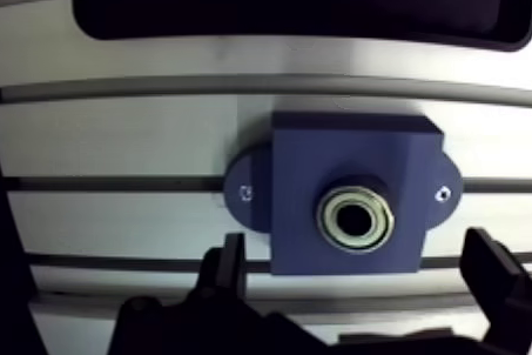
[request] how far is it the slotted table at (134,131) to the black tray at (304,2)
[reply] 100 mm.
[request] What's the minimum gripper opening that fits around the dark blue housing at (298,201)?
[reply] 80 mm.
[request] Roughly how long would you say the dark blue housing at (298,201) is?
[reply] 119 mm.
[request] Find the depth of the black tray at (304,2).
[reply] 168 mm.
